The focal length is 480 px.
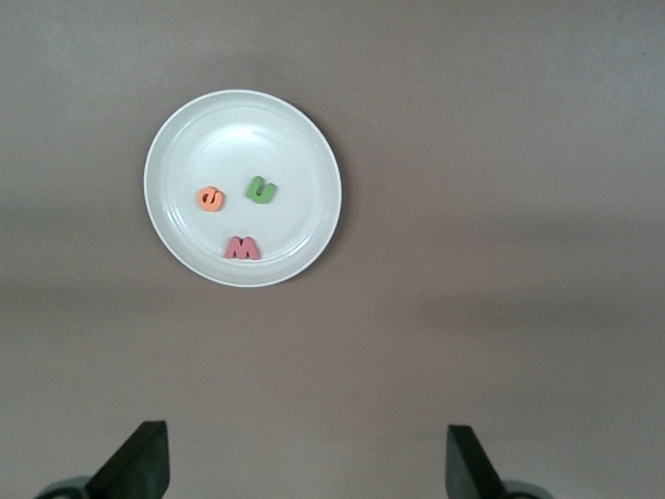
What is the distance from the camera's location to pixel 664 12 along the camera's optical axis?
0.445m

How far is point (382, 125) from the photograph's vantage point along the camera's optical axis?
1.585 feet

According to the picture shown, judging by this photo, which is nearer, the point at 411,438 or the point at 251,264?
the point at 251,264

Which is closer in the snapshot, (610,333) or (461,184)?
(461,184)

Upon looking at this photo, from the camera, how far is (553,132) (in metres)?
0.477

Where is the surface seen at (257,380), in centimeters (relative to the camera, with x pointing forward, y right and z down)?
(56.5, -8.8, 15.6)

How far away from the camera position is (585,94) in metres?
0.467

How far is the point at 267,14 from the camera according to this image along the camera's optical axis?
0.461 metres

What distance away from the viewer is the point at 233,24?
46.4cm

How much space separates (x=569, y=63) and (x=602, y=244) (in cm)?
19.1

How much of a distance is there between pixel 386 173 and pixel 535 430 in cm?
36.3

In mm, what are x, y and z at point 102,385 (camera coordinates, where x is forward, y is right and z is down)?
(576, -278, 165)

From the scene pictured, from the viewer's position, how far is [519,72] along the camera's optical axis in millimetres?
464

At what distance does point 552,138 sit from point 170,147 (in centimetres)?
38.5

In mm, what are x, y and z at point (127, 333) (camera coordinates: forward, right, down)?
(556, -239, 98)

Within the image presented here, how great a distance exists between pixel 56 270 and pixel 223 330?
7.81 inches

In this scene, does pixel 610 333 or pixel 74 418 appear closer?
pixel 610 333

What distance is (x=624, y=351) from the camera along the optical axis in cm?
53.6

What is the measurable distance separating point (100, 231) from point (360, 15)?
352mm

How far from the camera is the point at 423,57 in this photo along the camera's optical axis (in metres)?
0.465

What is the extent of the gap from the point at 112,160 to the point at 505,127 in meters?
0.406

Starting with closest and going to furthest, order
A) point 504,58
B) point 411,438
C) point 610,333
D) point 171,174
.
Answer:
1. point 504,58
2. point 171,174
3. point 610,333
4. point 411,438

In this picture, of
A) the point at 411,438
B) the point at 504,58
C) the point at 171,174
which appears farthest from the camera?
the point at 411,438
